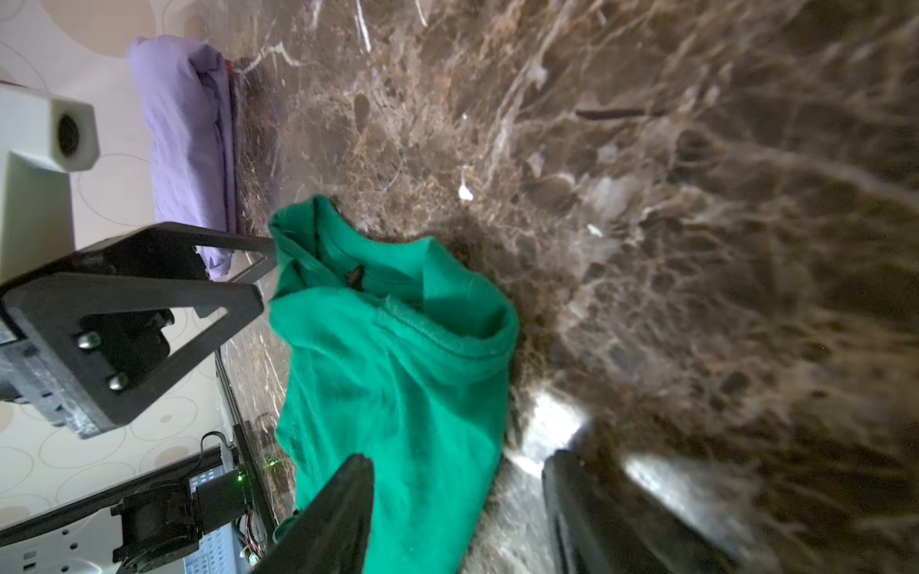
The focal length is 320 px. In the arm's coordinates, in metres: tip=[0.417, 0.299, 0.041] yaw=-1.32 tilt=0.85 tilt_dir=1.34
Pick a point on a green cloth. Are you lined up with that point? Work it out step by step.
Green cloth: at (400, 339)
Spot straight below the gripper: (493, 446)
Offset right in the image: about -0.032 m
Offset up in the image: about 0.030 m
Image right, in the arm's axes = (cos(yaw), sin(yaw)) = (cos(-1.32), sin(-1.32)) = (0.248, -0.969)
Image up, in the arm's axes = (-sin(yaw), cos(yaw)) = (0.969, 0.248)
Move = offset right * image right + offset up * image up = -0.032 * (0.248, -0.969) + 0.030 * (0.969, 0.248) = (0.021, 0.038) m
Target = tip + move = (0.417, 0.299) + (0.021, 0.038) = (0.438, 0.337) m
Distance to move = sqrt(0.021^2 + 0.038^2) = 0.043 m
Lined up (within 0.02 m)? 0.043 >= 0.02, so no
